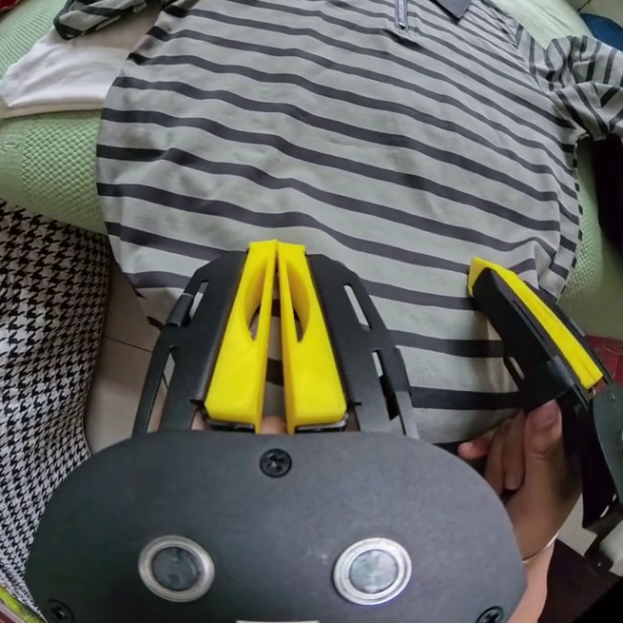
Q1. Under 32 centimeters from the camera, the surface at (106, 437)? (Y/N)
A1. N.

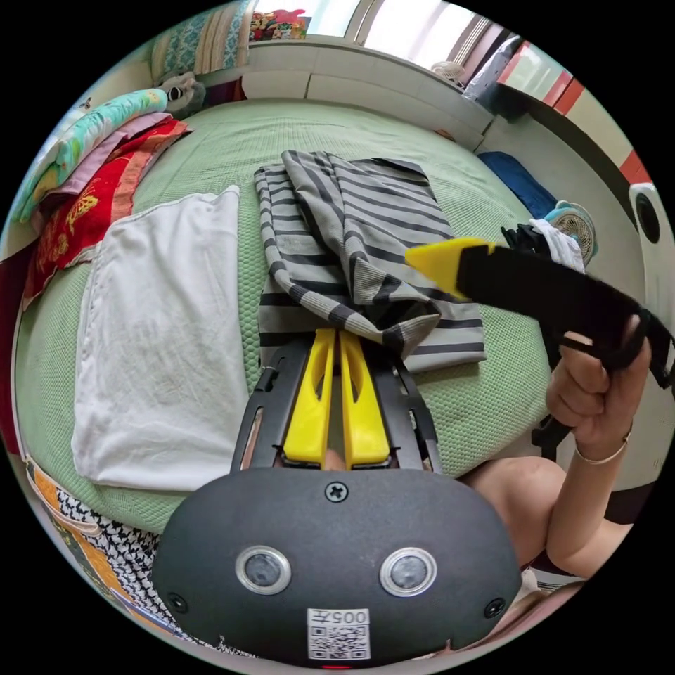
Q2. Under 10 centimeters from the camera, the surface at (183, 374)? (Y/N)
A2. N.

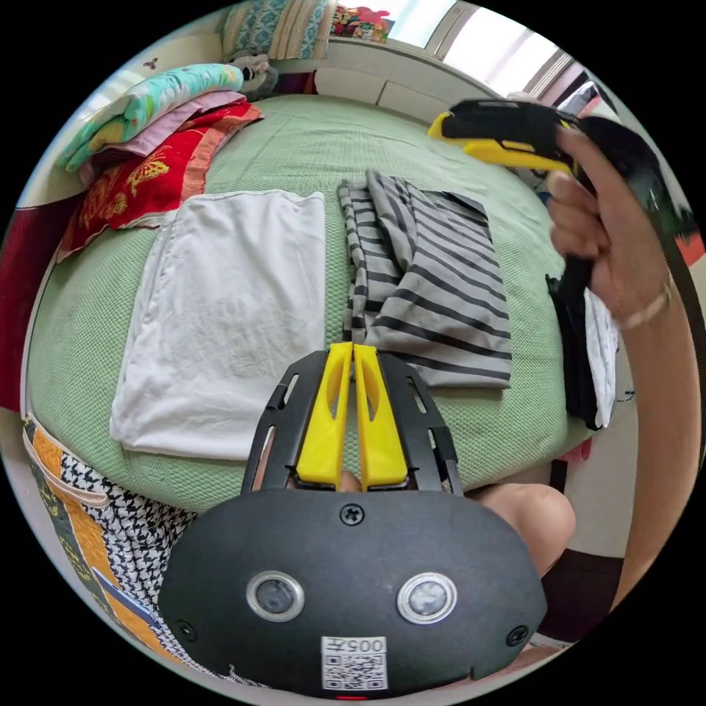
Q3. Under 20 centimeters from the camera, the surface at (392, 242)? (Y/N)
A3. N.

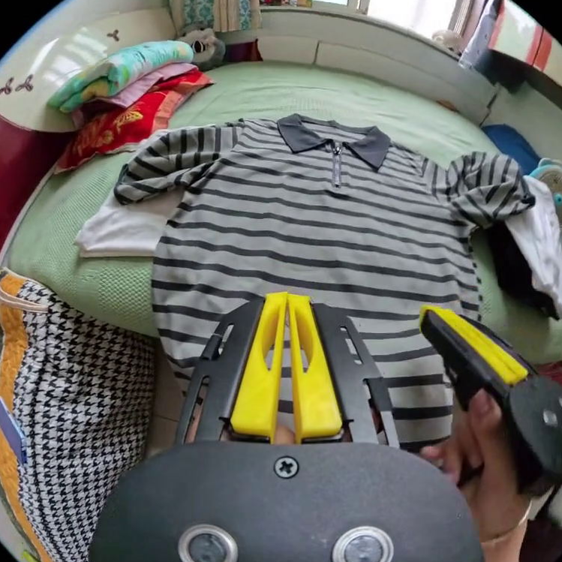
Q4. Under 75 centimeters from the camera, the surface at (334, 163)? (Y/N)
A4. Y.

